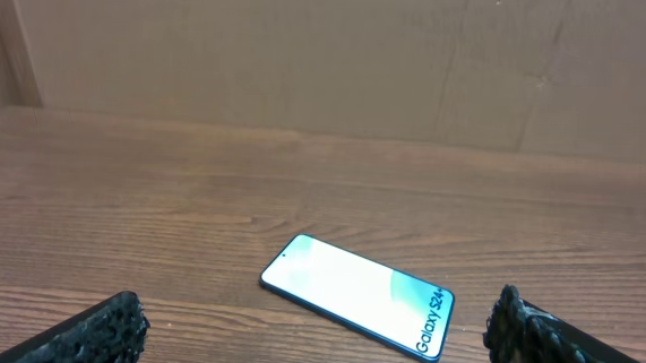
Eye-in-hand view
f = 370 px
Give me the depth of the brown board wall @ column 323, row 46. (Unit: cm) Roughly is fine.
=> 55
Give me the depth of the phone @ column 358, row 293. (Unit: cm) Roughly is fine.
=> 31
Give me the depth of pixel column 121, row 191. (Unit: cm) Roughly is fine.
=> 43
